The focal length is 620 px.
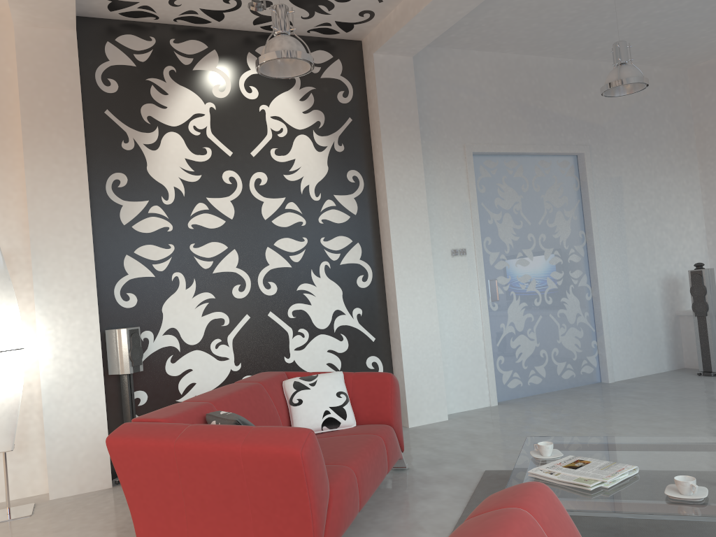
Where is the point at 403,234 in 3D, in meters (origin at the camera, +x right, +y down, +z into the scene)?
(0.40, -0.30, 5.49)

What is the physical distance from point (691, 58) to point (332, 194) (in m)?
4.66

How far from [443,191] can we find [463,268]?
768 millimetres

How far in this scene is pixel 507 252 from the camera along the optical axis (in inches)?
248

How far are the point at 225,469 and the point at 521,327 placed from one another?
4364mm

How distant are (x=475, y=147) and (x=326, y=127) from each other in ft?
5.10

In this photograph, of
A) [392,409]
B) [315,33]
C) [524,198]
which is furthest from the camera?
[524,198]

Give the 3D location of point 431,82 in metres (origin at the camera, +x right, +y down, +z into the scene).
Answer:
(0.71, -1.79, 5.95)

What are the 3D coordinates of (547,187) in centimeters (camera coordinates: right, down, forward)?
(201, -85, 656)

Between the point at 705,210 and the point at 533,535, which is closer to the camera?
the point at 533,535

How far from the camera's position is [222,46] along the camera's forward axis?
515cm

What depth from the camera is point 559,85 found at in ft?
21.7

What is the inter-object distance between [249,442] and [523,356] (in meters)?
4.32

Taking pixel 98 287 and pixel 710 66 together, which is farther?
pixel 710 66

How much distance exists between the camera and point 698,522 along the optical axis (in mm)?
2877

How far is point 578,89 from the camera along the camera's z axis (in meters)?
6.71

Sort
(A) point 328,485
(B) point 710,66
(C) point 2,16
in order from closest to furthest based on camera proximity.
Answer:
(A) point 328,485 → (C) point 2,16 → (B) point 710,66

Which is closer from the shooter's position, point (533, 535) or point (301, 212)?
point (533, 535)

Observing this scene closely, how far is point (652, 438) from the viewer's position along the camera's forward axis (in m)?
3.32

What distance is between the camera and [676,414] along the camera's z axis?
498cm

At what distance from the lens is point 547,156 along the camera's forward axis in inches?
259

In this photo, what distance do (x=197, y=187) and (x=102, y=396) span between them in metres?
1.75

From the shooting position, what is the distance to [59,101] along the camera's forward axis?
4.43 m
